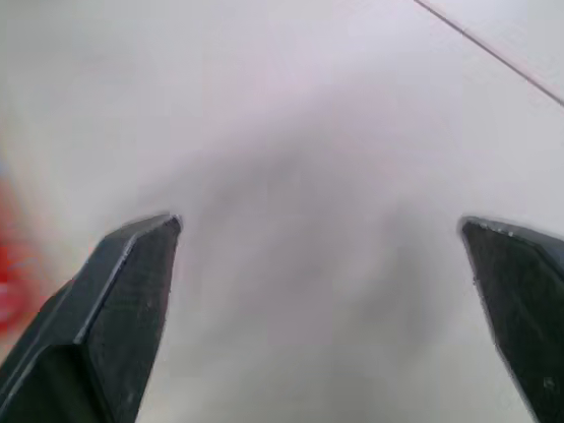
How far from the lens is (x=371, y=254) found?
0.490 feet

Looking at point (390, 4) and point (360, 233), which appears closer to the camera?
point (360, 233)

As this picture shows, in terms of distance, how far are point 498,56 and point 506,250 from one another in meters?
0.172

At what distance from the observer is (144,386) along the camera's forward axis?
7.7cm

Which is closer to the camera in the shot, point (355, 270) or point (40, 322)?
point (40, 322)

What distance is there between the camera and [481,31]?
0.219 metres

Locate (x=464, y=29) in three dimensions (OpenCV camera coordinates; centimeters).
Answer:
(10.0, -9.9, 21.9)

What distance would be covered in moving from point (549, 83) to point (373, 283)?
5.94 inches

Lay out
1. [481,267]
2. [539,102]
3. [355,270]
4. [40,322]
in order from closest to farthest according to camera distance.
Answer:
[40,322]
[481,267]
[355,270]
[539,102]

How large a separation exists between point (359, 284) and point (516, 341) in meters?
0.066

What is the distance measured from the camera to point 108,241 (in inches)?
2.88

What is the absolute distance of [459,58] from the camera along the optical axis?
0.209m

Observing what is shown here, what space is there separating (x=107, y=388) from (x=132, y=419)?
1.2 cm

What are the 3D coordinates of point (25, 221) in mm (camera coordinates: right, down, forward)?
(-98, 4, 148)

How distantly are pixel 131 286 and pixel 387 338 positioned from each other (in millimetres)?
88

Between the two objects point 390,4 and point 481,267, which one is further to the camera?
point 390,4

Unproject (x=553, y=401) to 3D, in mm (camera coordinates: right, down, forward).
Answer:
(45, 31, 69)

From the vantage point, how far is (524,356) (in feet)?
0.251

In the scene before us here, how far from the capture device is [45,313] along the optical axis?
6.0 centimetres

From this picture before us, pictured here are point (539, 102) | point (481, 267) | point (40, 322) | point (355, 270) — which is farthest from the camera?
point (539, 102)

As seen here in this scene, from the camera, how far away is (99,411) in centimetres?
6.1

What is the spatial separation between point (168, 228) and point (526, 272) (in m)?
0.073

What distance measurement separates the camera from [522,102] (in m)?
0.199
